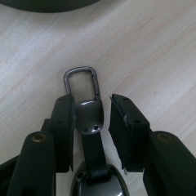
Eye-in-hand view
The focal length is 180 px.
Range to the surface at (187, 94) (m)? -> 0.139 m
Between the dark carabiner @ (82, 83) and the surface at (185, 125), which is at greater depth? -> the surface at (185, 125)
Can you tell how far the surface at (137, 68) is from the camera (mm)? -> 127 mm
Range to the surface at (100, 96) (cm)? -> 12.2 cm
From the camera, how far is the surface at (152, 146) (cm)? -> 7.0 cm
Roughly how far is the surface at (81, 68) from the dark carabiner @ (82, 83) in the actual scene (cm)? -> 1.0 cm
